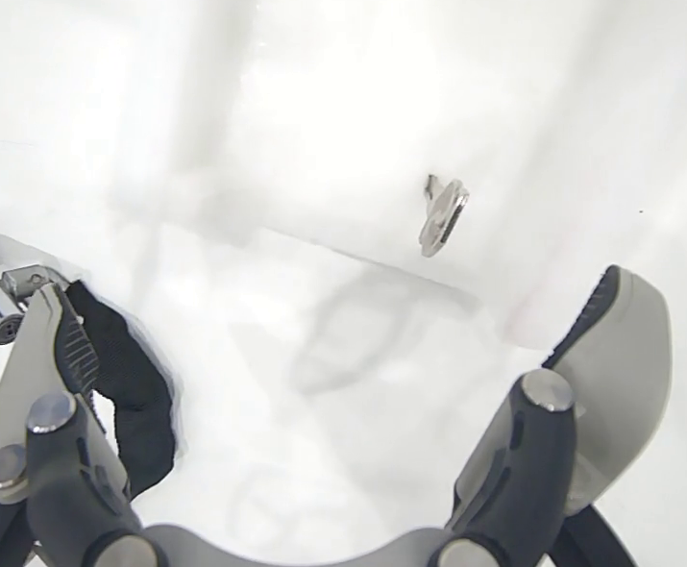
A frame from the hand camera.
In camera coordinates, pixel <593, 55> has a depth of 15.6 centimeters.
In camera coordinates, pixel <103, 412> has a depth of 26.9 centimeters.
In camera coordinates, pixel <452, 370> has a depth of 23.0 centimeters.
In camera coordinates, pixel <134, 160> has a depth of 19.9 centimeters.
